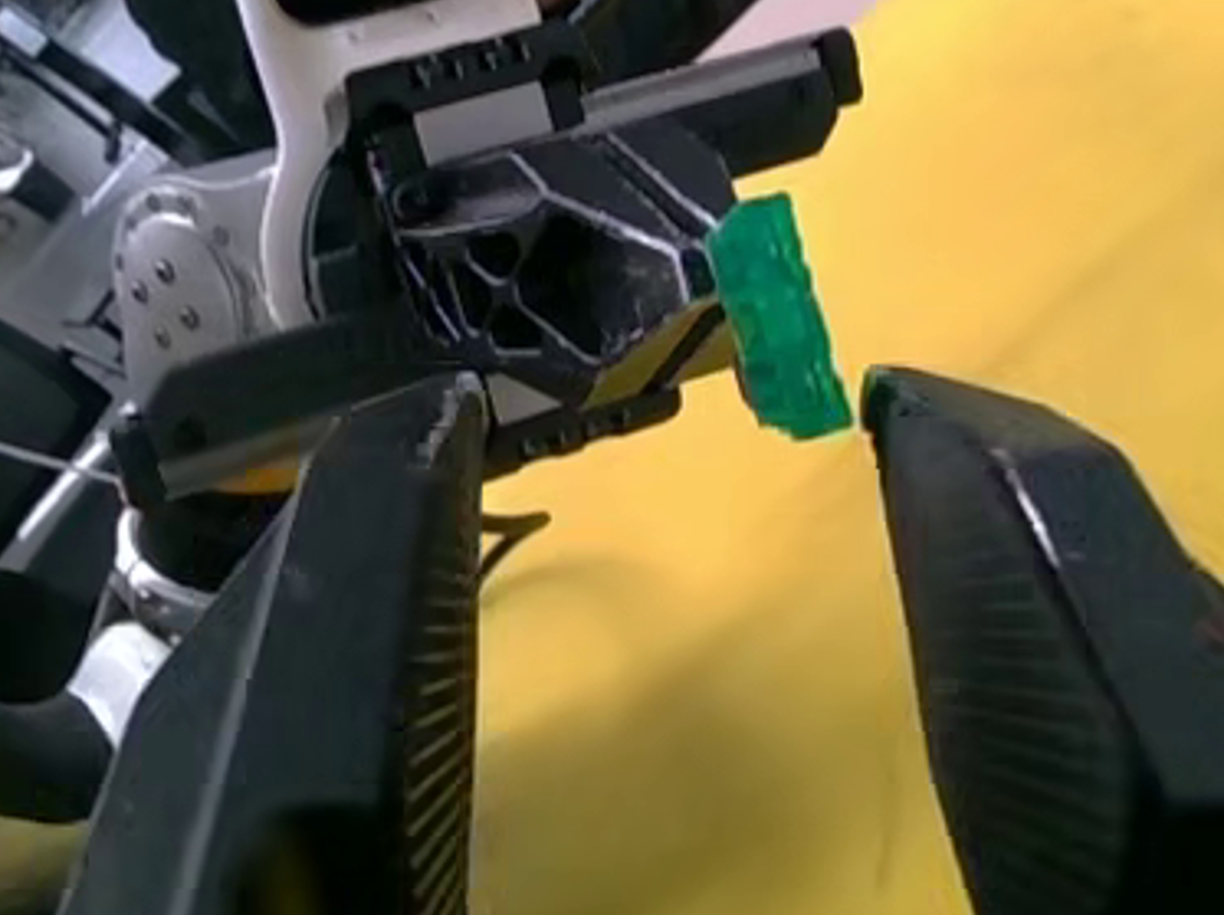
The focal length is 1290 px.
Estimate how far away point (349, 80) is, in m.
0.19
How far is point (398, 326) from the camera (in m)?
0.17
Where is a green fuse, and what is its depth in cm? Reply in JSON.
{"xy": [782, 316], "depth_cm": 10.8}
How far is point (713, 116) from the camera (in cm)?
18.6
